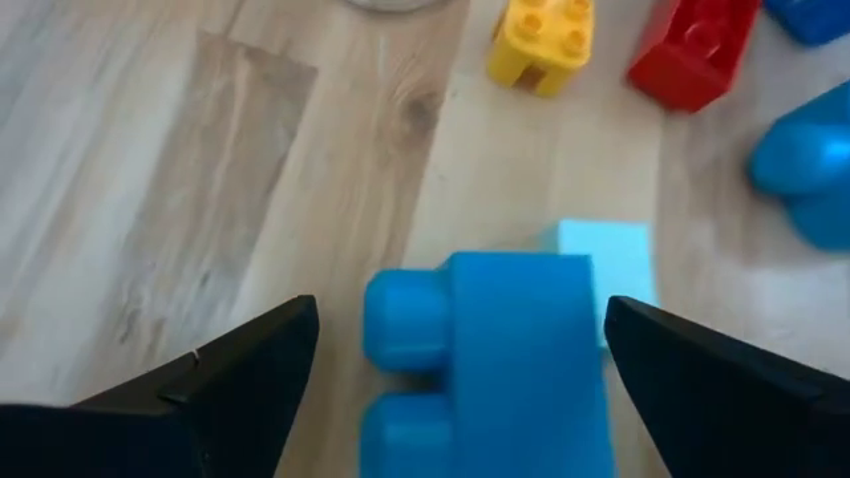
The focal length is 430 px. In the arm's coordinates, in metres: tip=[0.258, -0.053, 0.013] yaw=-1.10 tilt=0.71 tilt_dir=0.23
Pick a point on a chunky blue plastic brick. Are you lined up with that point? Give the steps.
Chunky blue plastic brick: pixel (498, 352)
Spot straight below the gripper: (467, 318)
Gap right in the picture ≈ 0.007 m
Gap up in the picture ≈ -0.009 m
Picture right, in the arm's axes = (cos(yaw), sin(yaw)) = (cos(-1.10), sin(-1.10)) = (0.454, -0.891)
Picture up, in the arm's axes = (-sin(yaw), cos(yaw)) = (0.891, 0.454)
Move = gap right * picture right + gap up * picture up = 0.007 * (0.454, -0.891) + (-0.009) * (0.891, 0.454) = (-0.005, -0.010) m
Target = tip + move = (0.258, -0.053) + (-0.005, -0.010) = (0.253, -0.063) m
Length of the move = sqrt((-0.005)^2 + (-0.010)^2) = 0.011 m
Lined up (within 0.02 m)? 0.011 < 0.02, so yes
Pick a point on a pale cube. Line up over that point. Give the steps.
Pale cube: pixel (610, 263)
Spot straight below the gripper: (467, 318)
Gap right in the picture ≈ 0.049 m
Gap up in the picture ≈ 0.020 m
Picture right, in the arm's axes = (cos(yaw), sin(yaw)) = (cos(-1.10), sin(-1.10)) = (0.454, -0.891)
Picture up, in the arm's axes = (-sin(yaw), cos(yaw)) = (0.891, 0.454)
Move = gap right * picture right + gap up * picture up = 0.049 * (0.454, -0.891) + 0.020 * (0.891, 0.454) = (0.040, -0.035) m
Target = tip + move = (0.258, -0.053) + (0.040, -0.035) = (0.298, -0.088) m
Length of the move = sqrt(0.040^2 + (-0.035)^2) = 0.053 m
Lined up to begin with (within 0.02 m)? 0.053 >= 0.02, so no
